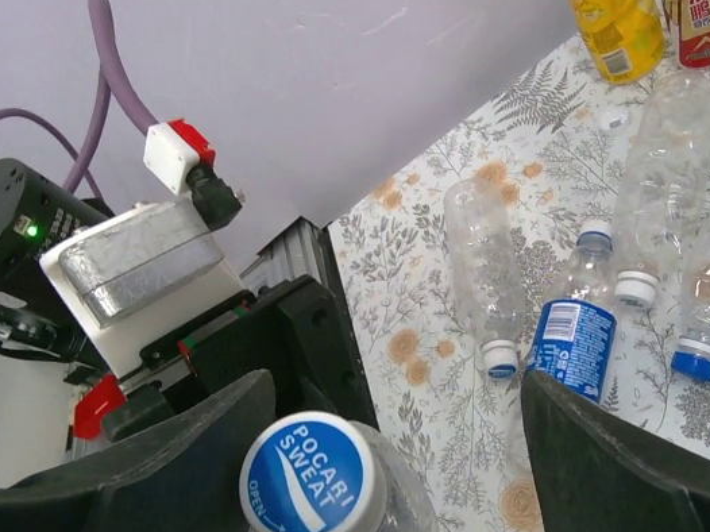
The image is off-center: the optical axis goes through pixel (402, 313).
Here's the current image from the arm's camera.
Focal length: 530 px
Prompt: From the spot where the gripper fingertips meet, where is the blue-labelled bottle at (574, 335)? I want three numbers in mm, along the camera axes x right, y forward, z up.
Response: (137, 269, 2)

